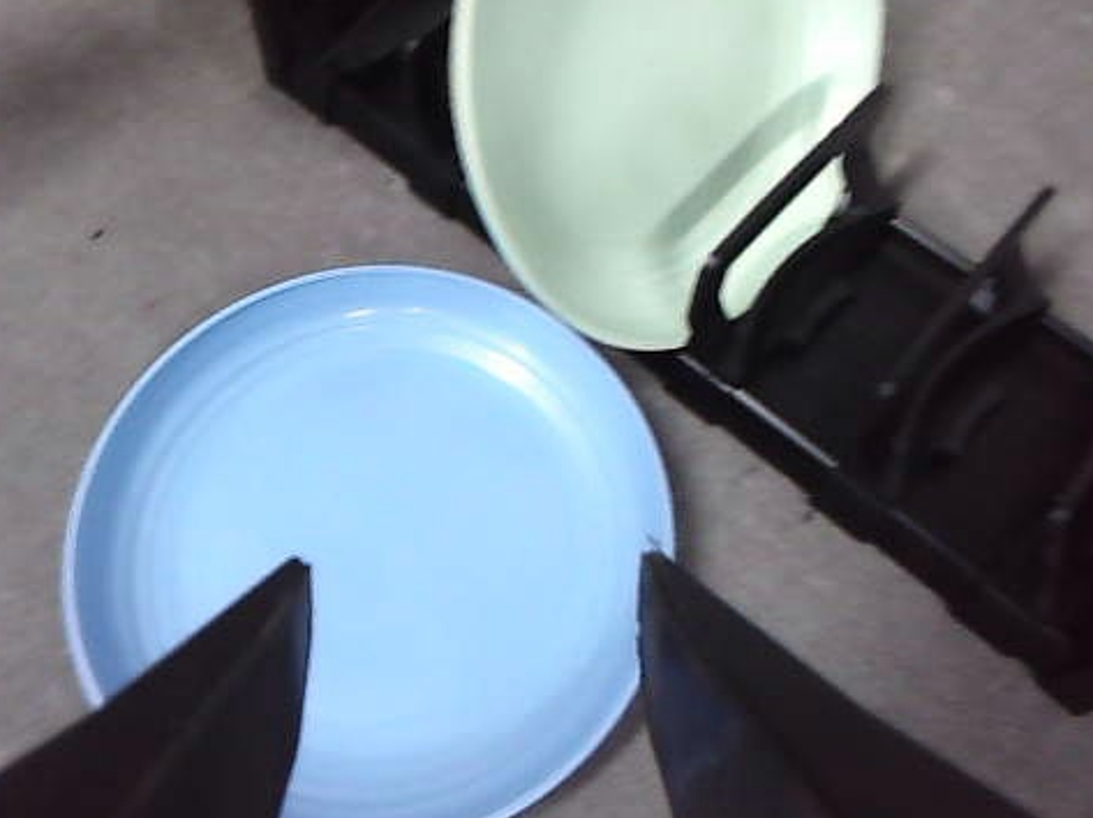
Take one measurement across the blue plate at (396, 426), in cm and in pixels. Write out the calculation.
Physical size ≈ 19.5 cm
Edge pixels: (148, 371), (605, 732)
Apparent size = sqrt((605 - 148)^2 + (732 - 371)^2) = 582 px
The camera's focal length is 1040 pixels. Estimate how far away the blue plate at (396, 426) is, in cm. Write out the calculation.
Distance = focal length * physical size / apparent size = 1040 * 19.5 / 582 = 34.8 cm
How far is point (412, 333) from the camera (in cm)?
39.2
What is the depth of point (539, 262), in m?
0.337
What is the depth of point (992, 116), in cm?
45.7
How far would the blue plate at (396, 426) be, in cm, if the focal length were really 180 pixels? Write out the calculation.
Distance = focal length * physical size / apparent size = 180 * 19.5 / 582 = 6.0 cm
